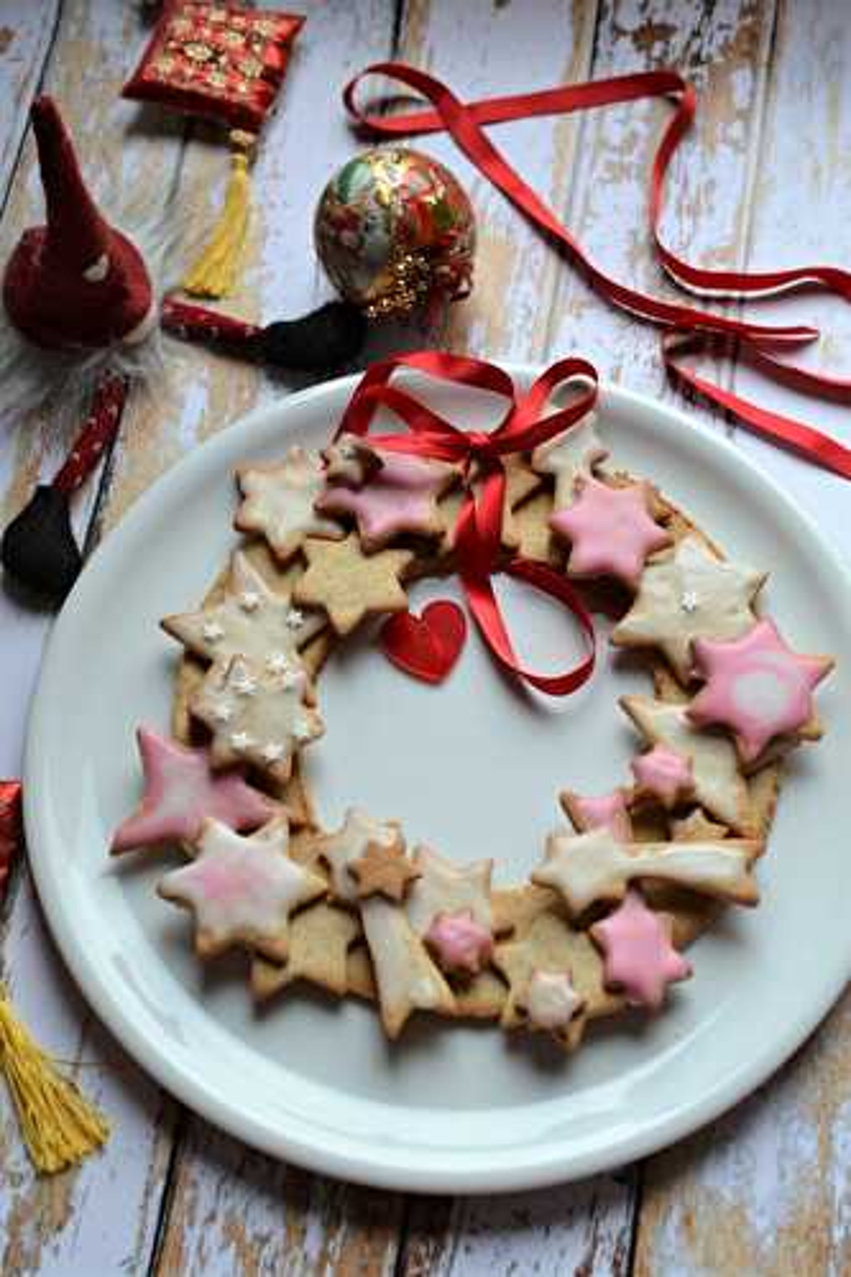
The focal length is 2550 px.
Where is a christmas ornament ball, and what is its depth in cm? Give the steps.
Pixel: (397, 233)
Edge pixels: (356, 157), (433, 302)
Apparent span = sqrt((433 - 356)**2 + (302 - 157)**2) = 164 px
Real span ~ 6.2 cm
Depth = focal length * real span / apparent span = 2550 * 6.2 / 164 = 96.4 cm
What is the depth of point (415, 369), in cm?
99.2
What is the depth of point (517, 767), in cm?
94.6
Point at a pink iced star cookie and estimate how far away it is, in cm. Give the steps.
Pixel: (241, 890)
Edge pixels: (164, 897), (323, 879)
Apparent span = sqrt((323 - 164)**2 + (897 - 879)**2) = 160 px
Real span ~ 5.6 cm
Depth = focal length * real span / apparent span = 2550 * 5.6 / 160 = 89.2 cm
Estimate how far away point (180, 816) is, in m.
0.92
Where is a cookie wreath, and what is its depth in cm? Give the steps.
Pixel: (369, 864)
Edge pixels: (353, 992), (594, 374)
Apparent span = sqrt((594 - 353)**2 + (992 - 374)**2) = 663 px
Real span ~ 23.9 cm
Depth = focal length * real span / apparent span = 2550 * 23.9 / 663 = 91.9 cm
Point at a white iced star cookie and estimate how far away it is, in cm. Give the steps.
Pixel: (640, 861)
Edge pixels: (537, 867), (750, 869)
Apparent span = sqrt((750 - 537)**2 + (869 - 867)**2) = 213 px
Real span ~ 7.4 cm
Depth = focal length * real span / apparent span = 2550 * 7.4 / 213 = 88.6 cm
